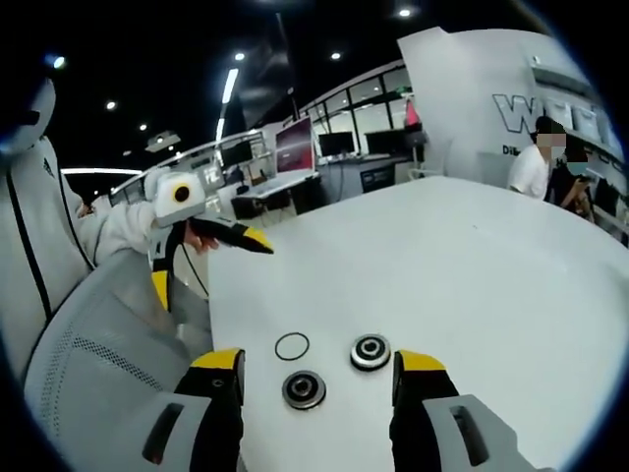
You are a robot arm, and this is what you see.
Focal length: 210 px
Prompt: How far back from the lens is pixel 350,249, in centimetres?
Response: Pixel 350,249 appears at a camera distance of 42.6 centimetres.

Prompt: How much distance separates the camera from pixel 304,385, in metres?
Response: Along the camera's viewing axis, pixel 304,385 is 0.166 metres out.

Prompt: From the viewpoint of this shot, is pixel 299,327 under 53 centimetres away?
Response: yep

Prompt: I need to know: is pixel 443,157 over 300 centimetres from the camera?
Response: nope

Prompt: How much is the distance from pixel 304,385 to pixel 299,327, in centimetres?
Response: As the crow flies, pixel 304,385 to pixel 299,327 is 9.9 centimetres.

